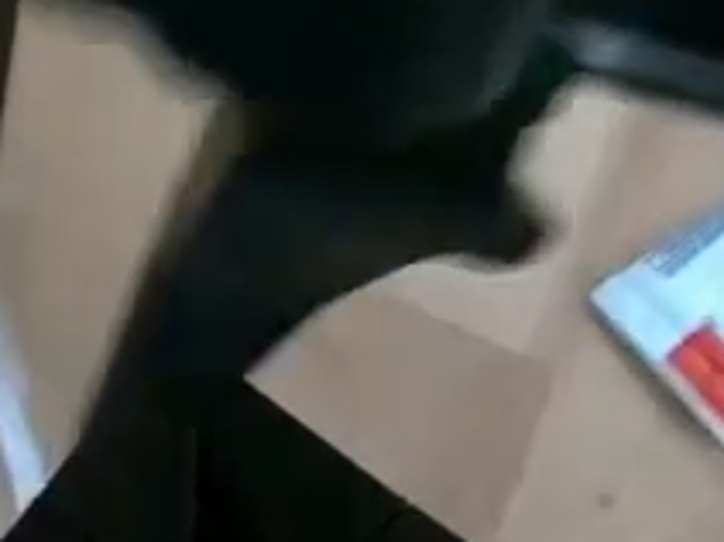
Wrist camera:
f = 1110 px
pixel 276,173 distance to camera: 9.5cm
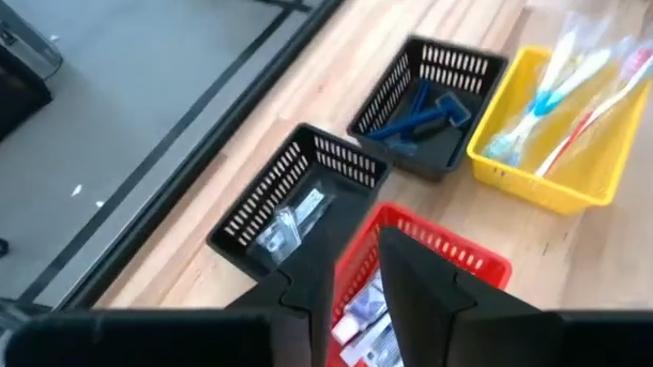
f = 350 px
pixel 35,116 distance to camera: 204.4cm
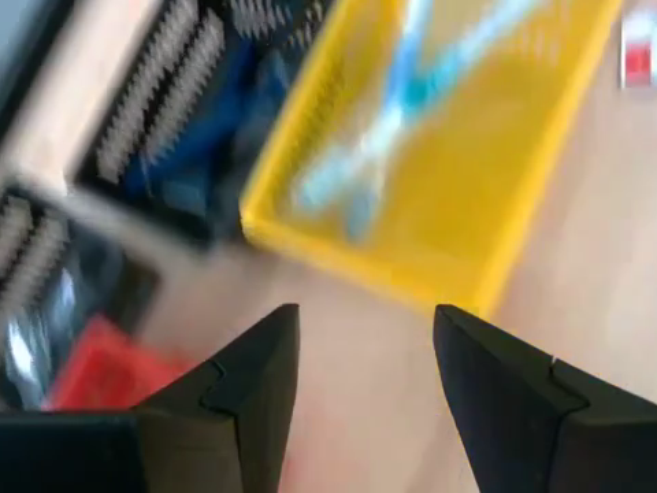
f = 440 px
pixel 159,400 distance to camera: 6.2cm
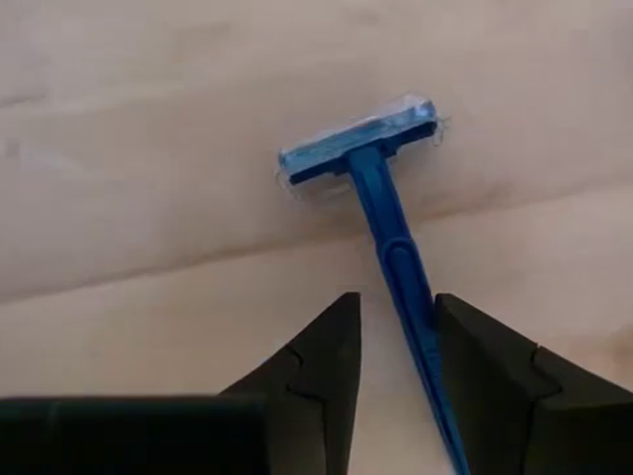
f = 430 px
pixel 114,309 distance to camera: 13.2cm
